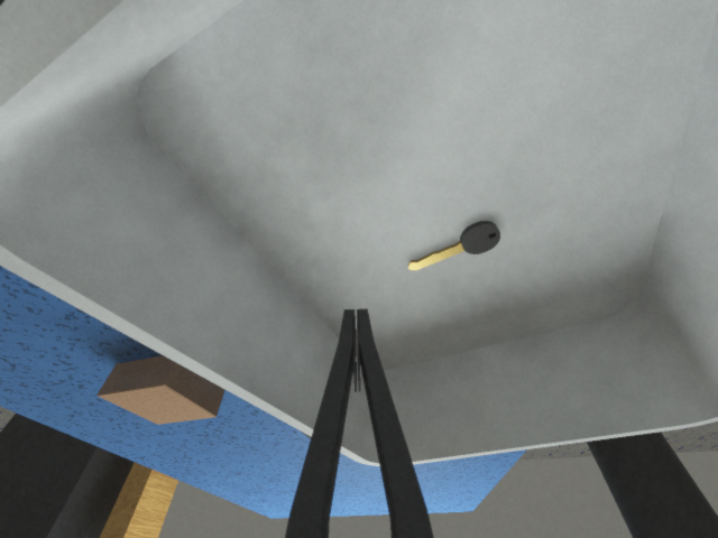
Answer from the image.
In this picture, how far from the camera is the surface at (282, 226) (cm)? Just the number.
16.2
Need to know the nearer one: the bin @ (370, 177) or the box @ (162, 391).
bin
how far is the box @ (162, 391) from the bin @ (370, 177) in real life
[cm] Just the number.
24.3
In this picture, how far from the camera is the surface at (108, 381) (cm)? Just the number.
25.4
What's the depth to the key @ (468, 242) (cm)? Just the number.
16.6
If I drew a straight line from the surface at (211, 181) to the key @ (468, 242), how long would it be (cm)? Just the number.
13.8
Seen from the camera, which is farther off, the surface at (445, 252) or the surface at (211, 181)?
surface at (445, 252)
